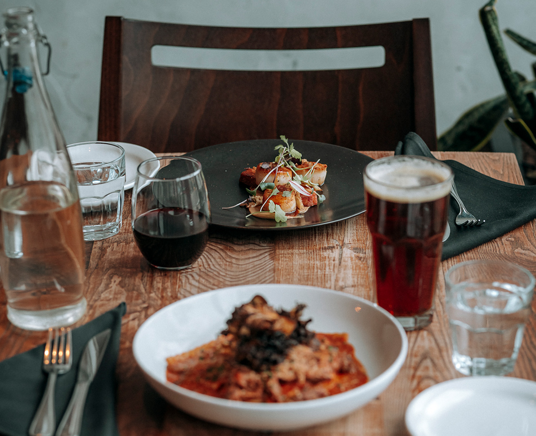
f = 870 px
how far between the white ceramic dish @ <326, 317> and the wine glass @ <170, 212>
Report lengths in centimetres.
About 20.4 cm.
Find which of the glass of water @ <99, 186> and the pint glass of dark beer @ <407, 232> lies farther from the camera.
The glass of water.
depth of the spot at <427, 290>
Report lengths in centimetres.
About 80.1 cm.
